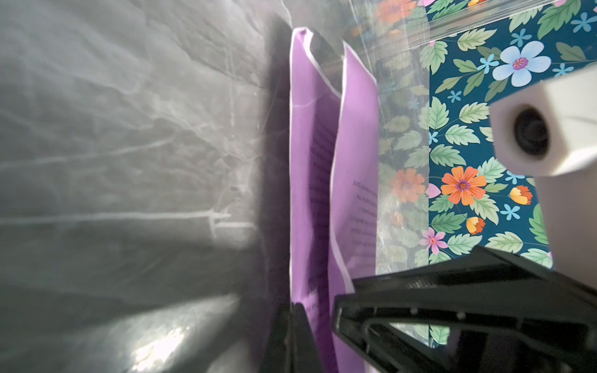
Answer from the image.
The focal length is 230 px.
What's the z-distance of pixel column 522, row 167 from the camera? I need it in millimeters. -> Approx. 85 mm
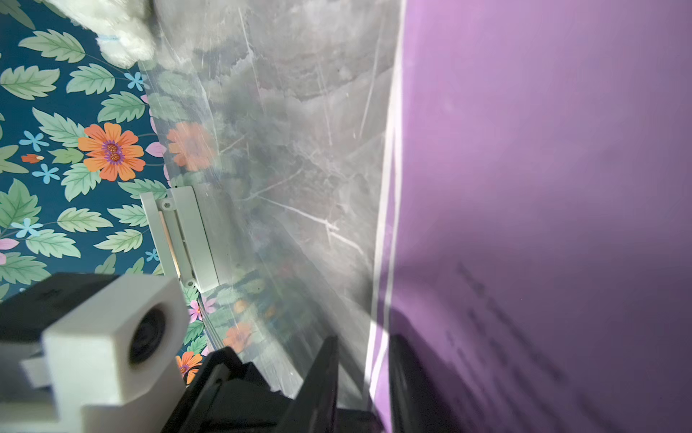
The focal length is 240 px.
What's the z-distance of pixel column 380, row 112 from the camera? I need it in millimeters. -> Approx. 78 mm
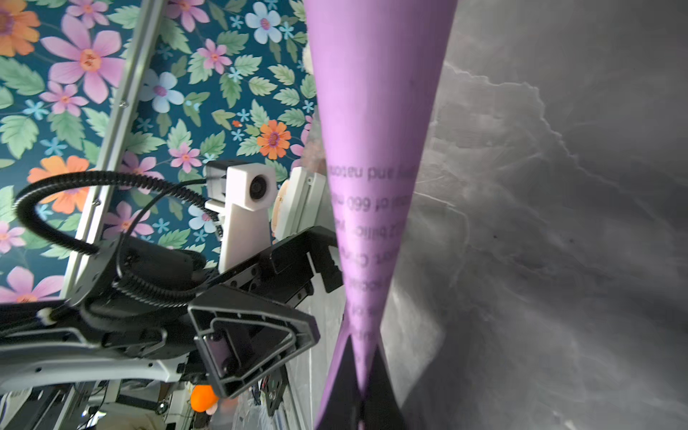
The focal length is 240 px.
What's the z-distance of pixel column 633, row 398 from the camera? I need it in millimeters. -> Approx. 112 mm
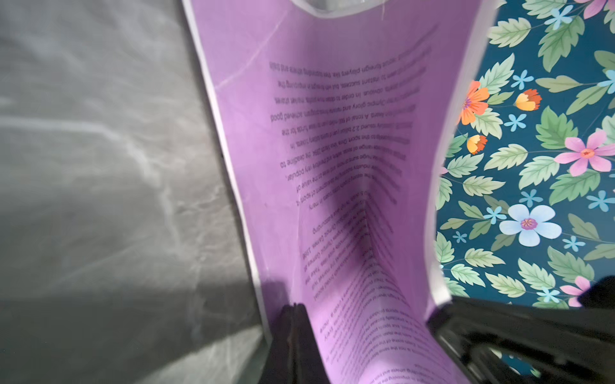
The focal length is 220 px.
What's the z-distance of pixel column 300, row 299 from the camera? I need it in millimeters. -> Approx. 101 mm
